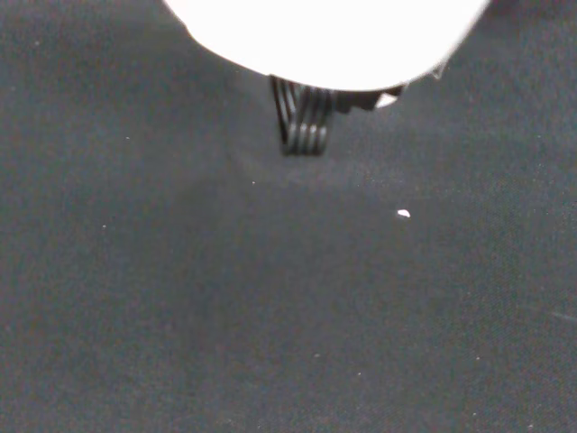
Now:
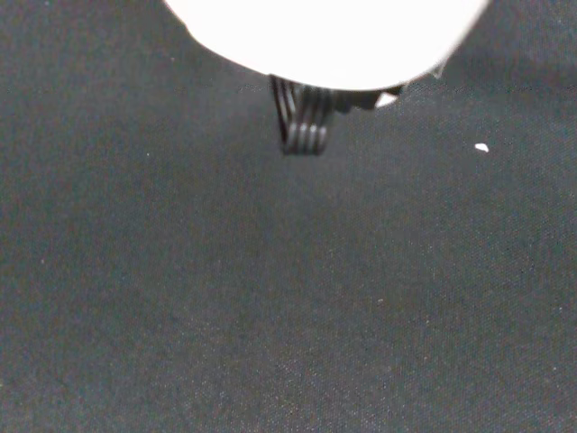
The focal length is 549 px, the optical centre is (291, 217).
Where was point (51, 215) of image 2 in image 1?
[16, 284]
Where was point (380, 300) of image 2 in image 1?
[317, 355]
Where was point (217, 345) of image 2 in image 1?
[168, 402]
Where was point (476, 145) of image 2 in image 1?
[399, 211]
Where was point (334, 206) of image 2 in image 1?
[275, 269]
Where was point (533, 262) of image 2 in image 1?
[451, 316]
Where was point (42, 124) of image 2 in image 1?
[8, 201]
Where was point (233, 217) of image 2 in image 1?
[183, 282]
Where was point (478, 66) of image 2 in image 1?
[400, 141]
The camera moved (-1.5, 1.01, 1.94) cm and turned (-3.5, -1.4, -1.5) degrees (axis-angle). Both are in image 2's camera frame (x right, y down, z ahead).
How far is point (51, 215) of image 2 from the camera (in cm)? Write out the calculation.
Match in image 1: (16, 284)
Lens distortion: small
Without the rotation = (16, 284) rotated by (3.5, 1.4, 1.5) degrees = (33, 243)
Shift in y = 243 - 215 = 28 px
Pixels from centre = 243 - 217 = 26 px
Depth = (focal length * move down - pixels from centre * move ahead) / shift = (549 * 1.01 - 26 * 1.94) / 28 = (554.49 - 50.44) / 28 = 504.05 / 28 = 18.0 cm
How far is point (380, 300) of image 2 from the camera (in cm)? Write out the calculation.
Match in image 1: (317, 355)
Lens distortion: small
Without the rotation = (317, 355) rotated by (3.5, 1.4, 1.5) degrees = (327, 321)
Shift in x = 327 - 380 = -53 px
Pixels from centre = 327 - 291 = 36 px
Depth = (focal length * move right - pixels from centre * move ahead) / shift = (549 * (-1.5) - 36 * 1.94) / (-53) = (-823.5 - 69.84) / (-53) = -893.34 / (-53) = 16.9 cm
